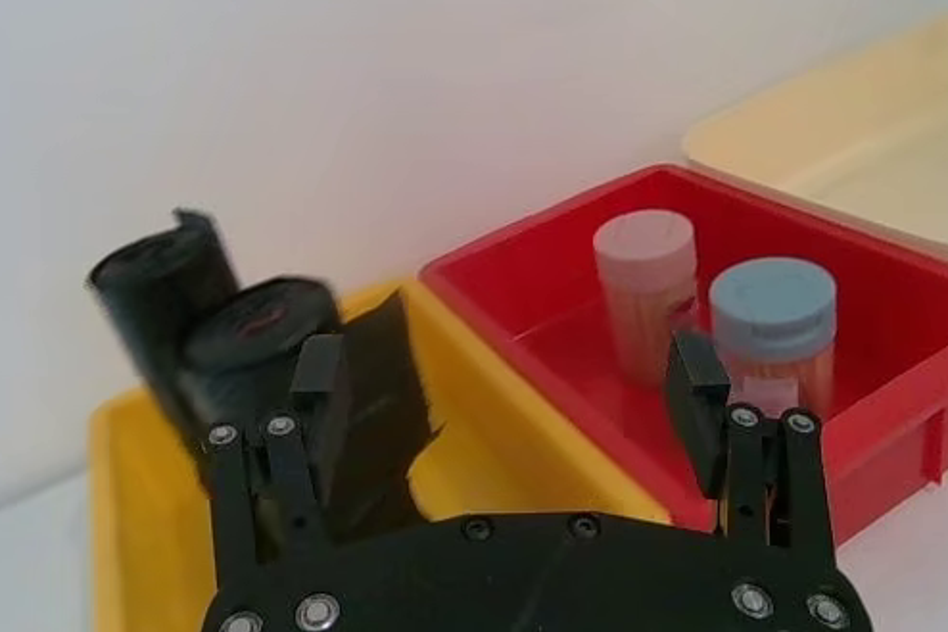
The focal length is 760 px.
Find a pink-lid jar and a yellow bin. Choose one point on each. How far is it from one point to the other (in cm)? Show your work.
Pink-lid jar: at (645, 271), depth ≈ 36.7 cm
Yellow bin: at (127, 583), depth ≈ 27.9 cm
Gap across the image ≈ 24.0 cm
Depth gap = 36.7 − 27.9 = 8.8 cm
Straight-line distance = √(gap across the image² + depth gap²) = √(24.0² + 8.8²) = 25.6 cm
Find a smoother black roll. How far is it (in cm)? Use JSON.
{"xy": [265, 348], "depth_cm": 20.6}
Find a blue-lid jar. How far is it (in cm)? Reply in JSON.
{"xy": [774, 316], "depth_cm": 29.8}
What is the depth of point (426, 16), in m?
0.459
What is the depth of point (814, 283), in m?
0.309
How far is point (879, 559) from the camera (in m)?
0.292
